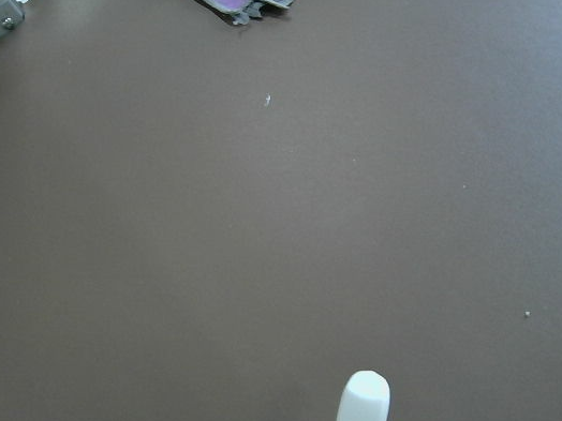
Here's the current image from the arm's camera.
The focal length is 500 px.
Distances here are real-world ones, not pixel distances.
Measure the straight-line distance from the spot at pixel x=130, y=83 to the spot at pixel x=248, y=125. 111 millimetres.
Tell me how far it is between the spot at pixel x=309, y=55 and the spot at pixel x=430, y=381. 236 millimetres.
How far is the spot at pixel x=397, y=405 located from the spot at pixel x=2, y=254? 271 millimetres.
